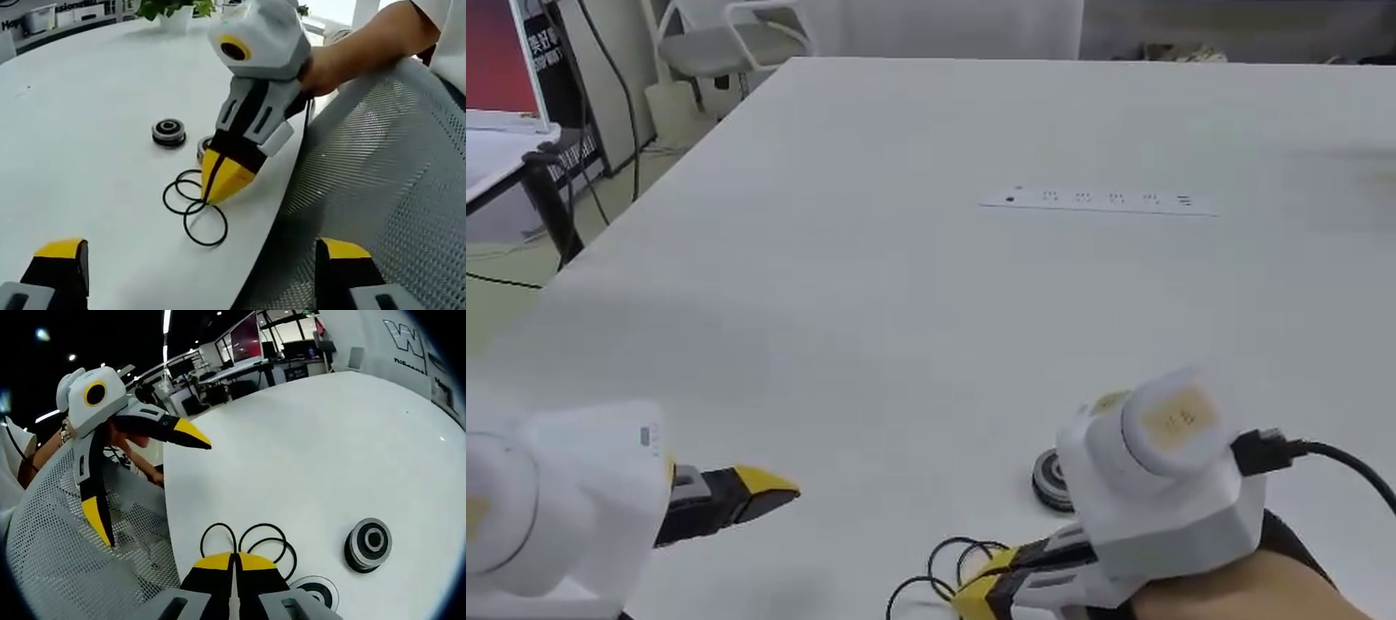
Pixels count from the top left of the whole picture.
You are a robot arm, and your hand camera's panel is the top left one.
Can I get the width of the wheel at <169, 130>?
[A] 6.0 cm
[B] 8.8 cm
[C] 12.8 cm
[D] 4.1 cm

[D]

